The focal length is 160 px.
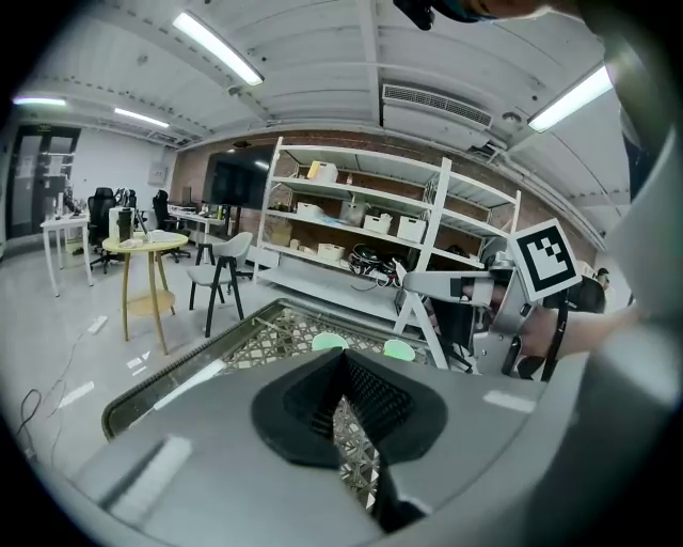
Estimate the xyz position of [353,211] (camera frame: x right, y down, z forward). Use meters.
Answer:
(0.153, -0.629, 1.642)

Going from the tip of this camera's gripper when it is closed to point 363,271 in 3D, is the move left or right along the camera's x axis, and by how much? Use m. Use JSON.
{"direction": "right", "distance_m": 0.248}

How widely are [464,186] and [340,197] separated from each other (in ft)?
5.22

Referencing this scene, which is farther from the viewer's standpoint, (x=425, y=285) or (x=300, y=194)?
(x=300, y=194)

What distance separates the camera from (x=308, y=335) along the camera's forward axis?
465 mm

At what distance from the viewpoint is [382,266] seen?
1.82 metres

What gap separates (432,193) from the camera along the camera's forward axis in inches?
74.00

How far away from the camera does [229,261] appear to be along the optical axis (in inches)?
41.17

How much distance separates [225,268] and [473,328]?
1.68m

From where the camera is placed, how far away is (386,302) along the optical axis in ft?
7.09

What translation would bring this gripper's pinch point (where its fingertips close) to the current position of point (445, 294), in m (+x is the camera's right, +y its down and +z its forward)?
(0.108, -0.027, 0.048)

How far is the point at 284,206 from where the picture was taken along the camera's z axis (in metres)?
1.89

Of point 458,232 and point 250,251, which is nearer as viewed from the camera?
point 458,232

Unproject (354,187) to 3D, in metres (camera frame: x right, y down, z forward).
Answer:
(0.164, -0.878, 1.591)

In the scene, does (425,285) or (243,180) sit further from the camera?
(243,180)

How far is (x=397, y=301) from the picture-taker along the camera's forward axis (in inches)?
86.03

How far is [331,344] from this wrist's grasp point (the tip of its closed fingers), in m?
0.25

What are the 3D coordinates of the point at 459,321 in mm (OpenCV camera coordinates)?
(151, 63, 171)

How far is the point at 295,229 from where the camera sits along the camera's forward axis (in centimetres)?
251.5

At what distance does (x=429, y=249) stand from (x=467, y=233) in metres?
1.06

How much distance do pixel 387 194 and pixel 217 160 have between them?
7.304 feet

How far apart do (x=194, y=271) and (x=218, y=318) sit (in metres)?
0.47

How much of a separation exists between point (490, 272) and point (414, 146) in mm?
2709

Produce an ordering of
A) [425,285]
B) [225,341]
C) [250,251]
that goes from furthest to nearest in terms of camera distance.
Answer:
1. [250,251]
2. [225,341]
3. [425,285]

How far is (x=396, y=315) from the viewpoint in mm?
1856

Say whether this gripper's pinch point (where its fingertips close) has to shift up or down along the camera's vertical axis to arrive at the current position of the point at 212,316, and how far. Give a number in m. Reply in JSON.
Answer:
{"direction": "down", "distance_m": 0.374}

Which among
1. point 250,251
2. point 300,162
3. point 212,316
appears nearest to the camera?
point 212,316
